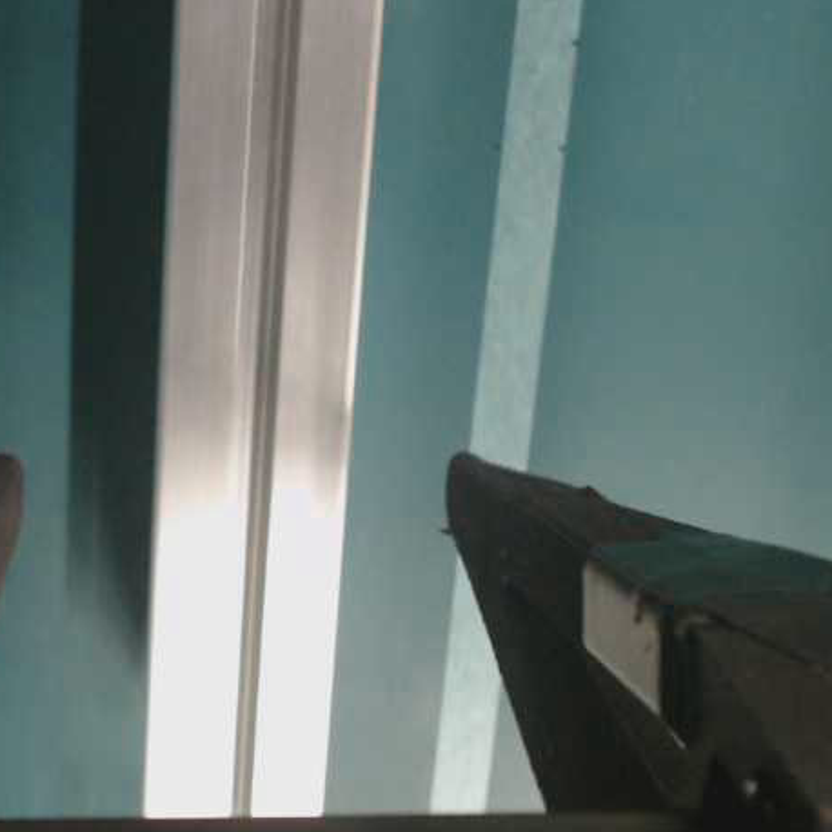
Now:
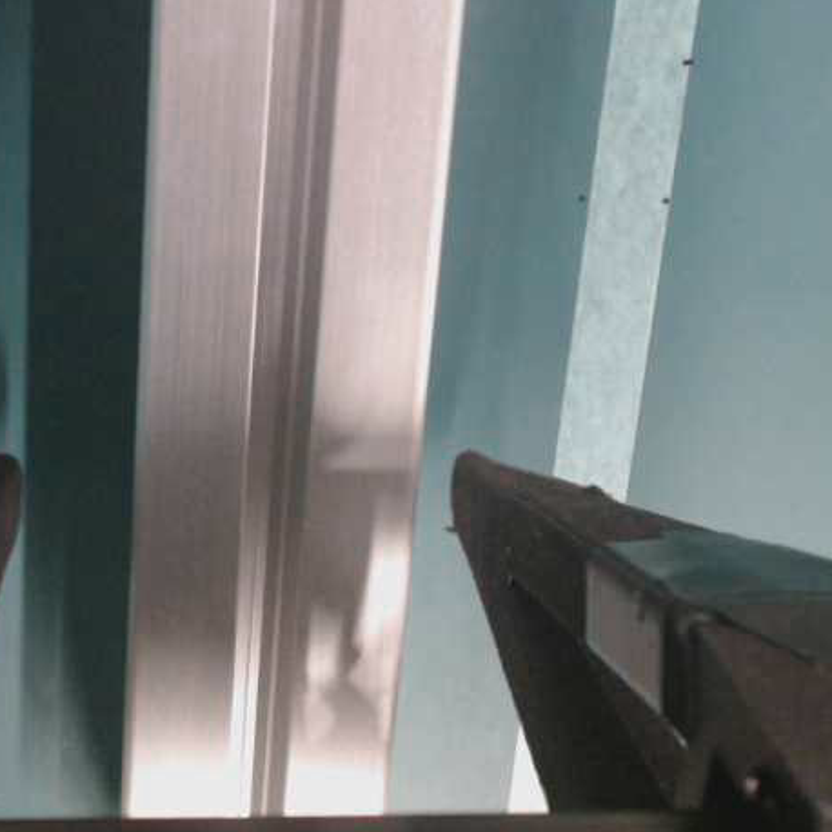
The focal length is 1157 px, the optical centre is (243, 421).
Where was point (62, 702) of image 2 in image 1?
[97, 569]
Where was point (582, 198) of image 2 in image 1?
[497, 151]
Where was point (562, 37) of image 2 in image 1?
[476, 25]
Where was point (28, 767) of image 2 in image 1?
[71, 624]
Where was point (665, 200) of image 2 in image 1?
[563, 151]
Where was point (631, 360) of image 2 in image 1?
[542, 279]
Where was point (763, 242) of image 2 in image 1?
[642, 182]
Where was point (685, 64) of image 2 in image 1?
[574, 44]
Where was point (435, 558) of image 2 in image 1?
[392, 443]
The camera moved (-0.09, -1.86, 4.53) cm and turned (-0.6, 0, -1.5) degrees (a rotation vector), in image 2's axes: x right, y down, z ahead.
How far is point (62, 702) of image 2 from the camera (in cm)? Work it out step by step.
In image 1: (97, 569)
Lens distortion: small
With the camera's turn undone = (97, 569) rotated by (0.6, 0, 1.5) degrees = (94, 553)
Parallax in y = 553 − 702 = -149 px
Pixels from centre = 553 − 421 = 132 px
Depth = (focal length × move down − pixels from centre × move ahead) / parallax = (1157 × (-1.86) − 132 × 4.53) / (-149) = (-2152.02 − 597.96) / (-149) = -2749.98 / (-149) = 18.5 cm
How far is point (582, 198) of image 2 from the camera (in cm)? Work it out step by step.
In image 1: (497, 151)
Lens distortion: small
With the camera's turn undone = (497, 151) rotated by (0.6, 0, 1.5) degrees = (505, 145)
Parallax in x = 505 − 582 = -77 px
Pixels from centre = 505 − 243 = 262 px
Depth = (focal length × move right − pixels from centre × move ahead) / parallax = (1157 × (-0.09) − 262 × 4.53) / (-77) = (-104.13 − 1186.86) / (-77) = -1290.99 / (-77) = 16.8 cm
